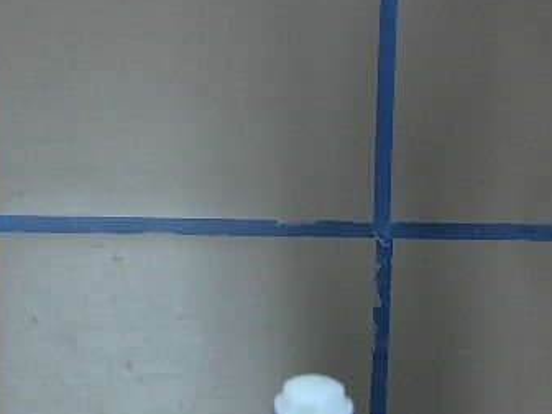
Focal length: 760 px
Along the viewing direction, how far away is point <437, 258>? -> about 45.9 cm
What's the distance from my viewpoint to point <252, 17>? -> about 43.9 cm
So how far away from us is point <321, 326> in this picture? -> about 46.2 cm
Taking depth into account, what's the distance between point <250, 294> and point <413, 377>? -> about 11.1 cm
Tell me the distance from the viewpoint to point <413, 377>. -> about 46.7 cm
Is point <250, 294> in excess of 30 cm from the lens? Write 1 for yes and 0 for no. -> 1
